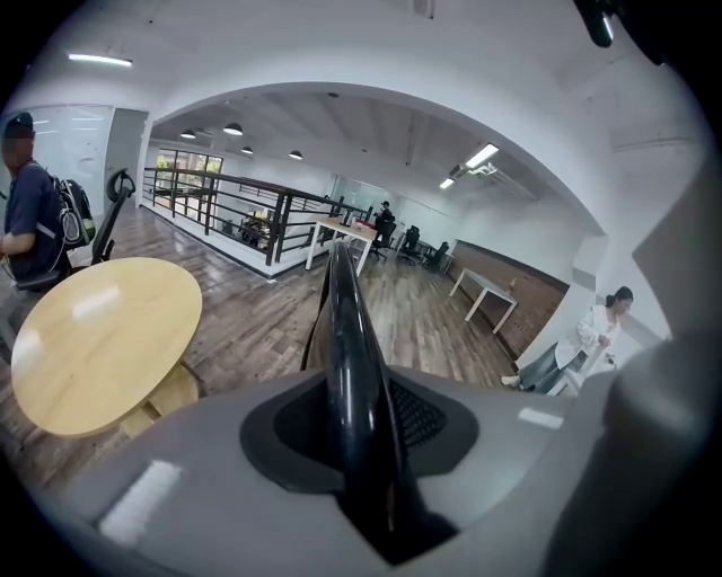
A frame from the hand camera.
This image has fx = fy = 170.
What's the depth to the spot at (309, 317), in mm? About 1528 mm.
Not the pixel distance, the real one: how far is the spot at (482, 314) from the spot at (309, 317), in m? Somewhere around 3.651 m.
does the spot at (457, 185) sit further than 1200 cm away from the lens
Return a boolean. false
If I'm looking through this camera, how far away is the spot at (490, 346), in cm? That's 218.6 cm.
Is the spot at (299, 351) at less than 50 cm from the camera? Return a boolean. false
